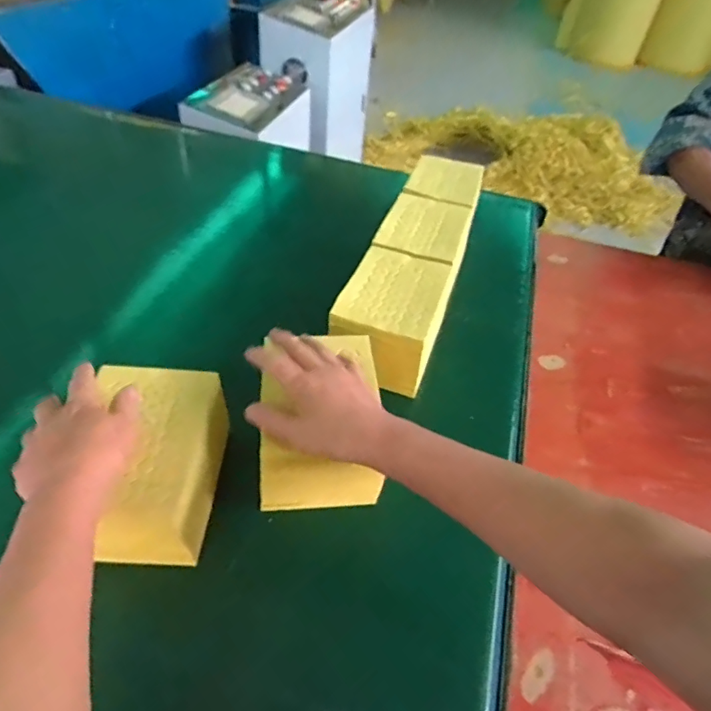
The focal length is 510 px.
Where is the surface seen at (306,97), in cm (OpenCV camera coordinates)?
(-18.7, -97.5, 190.6)

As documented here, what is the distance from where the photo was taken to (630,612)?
0.320m

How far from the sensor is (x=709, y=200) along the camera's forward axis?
3.532ft

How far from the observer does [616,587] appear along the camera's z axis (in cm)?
32.4

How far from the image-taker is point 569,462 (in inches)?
24.36

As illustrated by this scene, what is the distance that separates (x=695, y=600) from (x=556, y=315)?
604 mm

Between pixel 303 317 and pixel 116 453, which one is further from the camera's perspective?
pixel 303 317

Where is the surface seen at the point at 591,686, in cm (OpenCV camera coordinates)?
(20.4, 28.6, 44.8)

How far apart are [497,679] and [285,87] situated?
1812 mm

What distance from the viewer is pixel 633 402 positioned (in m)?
0.698

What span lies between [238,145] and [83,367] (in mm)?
1017

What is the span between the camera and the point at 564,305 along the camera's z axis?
861 millimetres

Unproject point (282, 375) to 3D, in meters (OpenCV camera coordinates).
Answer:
(-0.066, 0.017, 0.461)

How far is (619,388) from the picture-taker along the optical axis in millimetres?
714

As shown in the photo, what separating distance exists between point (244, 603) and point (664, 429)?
55.8 cm

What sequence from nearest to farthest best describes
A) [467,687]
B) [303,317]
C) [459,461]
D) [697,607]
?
[697,607]
[459,461]
[467,687]
[303,317]

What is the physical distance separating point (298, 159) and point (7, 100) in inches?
31.57

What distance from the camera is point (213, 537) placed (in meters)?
0.508

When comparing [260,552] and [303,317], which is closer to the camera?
[260,552]

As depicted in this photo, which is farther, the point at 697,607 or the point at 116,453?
the point at 116,453

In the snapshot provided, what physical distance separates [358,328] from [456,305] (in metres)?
0.254

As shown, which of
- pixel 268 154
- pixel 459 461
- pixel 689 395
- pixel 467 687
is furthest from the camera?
pixel 268 154

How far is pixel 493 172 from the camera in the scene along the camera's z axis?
105.42 inches
